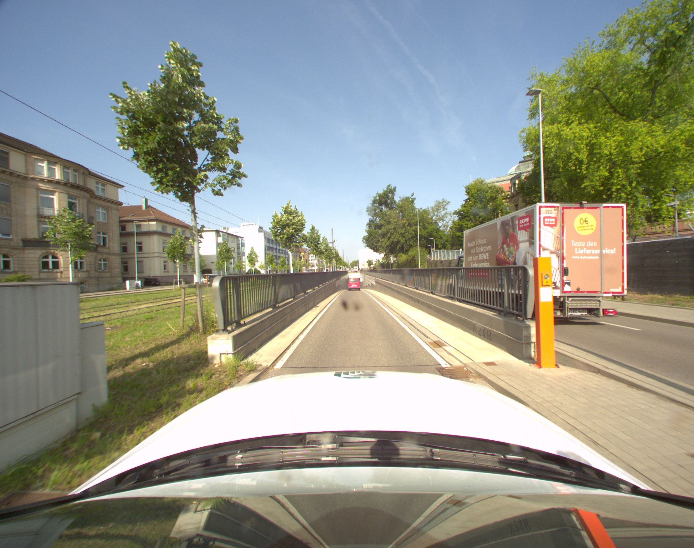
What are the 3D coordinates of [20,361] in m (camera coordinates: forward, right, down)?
(2.02, -2.57, 0.68)

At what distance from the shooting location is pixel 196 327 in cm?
625

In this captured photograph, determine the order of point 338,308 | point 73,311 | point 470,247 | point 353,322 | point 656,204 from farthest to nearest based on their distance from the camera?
point 656,204, point 338,308, point 470,247, point 353,322, point 73,311

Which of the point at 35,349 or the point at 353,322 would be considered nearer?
the point at 35,349

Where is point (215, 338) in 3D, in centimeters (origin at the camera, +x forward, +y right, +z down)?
(533, -280, 133)

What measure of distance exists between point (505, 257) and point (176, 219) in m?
68.2

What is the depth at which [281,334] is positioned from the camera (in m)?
6.67

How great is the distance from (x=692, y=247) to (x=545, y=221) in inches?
297

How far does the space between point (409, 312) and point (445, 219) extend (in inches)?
1895

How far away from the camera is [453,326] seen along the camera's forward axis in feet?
23.5

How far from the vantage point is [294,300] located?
372 inches

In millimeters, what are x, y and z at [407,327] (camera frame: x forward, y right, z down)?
(7501, 1614, 1560)

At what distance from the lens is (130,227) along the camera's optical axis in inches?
1916

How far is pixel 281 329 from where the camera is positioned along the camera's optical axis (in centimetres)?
721

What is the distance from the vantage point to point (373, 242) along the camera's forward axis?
72.7 m

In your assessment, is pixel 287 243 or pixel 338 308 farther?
pixel 287 243

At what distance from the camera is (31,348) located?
207 cm

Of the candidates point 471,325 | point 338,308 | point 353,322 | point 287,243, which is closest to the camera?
point 471,325

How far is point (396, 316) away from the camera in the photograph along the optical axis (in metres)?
9.56

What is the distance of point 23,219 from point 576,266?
48569mm

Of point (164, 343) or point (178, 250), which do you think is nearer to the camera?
point (164, 343)

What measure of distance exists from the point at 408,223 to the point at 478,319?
5868 centimetres

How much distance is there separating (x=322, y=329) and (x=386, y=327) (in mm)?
1827
